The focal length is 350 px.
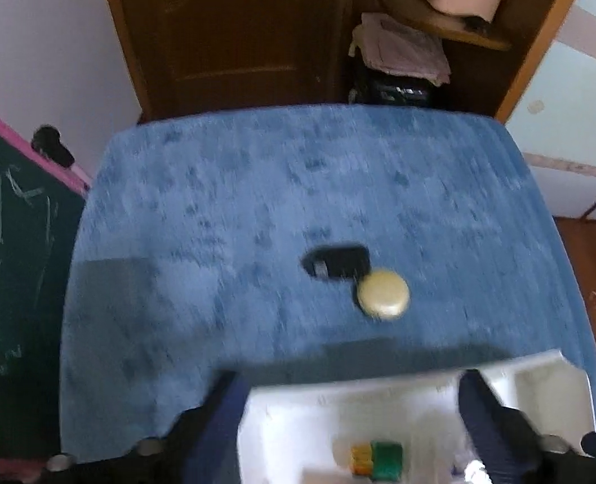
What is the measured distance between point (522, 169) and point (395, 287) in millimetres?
309

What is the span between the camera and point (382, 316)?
327 millimetres

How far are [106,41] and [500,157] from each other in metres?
1.312

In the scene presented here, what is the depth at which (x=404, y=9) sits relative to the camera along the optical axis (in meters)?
0.665

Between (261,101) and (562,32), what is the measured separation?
1.204m

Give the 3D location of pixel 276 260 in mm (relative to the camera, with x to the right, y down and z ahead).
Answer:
(-23, 19, 371)

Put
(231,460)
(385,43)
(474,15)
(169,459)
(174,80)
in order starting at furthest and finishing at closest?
(174,80) → (385,43) → (474,15) → (231,460) → (169,459)

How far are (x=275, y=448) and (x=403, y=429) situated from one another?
0.401ft

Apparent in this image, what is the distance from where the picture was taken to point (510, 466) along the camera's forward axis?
0.205 ft

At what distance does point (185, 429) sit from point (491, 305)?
0.356m

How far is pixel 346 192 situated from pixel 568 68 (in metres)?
0.722

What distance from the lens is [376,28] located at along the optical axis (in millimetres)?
970

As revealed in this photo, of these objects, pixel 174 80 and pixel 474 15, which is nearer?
pixel 474 15

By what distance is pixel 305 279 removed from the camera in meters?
0.360

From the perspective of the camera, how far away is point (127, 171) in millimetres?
444

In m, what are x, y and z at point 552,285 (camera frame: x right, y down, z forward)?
(0.317, 0.046, 0.348)

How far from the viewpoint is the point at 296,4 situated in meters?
1.048

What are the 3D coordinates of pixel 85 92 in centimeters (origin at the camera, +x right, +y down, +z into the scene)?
(-72.9, -52.1, 93.0)

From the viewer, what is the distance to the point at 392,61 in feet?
2.981

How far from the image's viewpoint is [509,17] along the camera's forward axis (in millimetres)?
590

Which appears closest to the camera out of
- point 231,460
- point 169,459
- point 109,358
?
point 169,459

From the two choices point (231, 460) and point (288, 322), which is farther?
point (288, 322)

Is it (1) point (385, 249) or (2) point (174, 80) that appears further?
(2) point (174, 80)
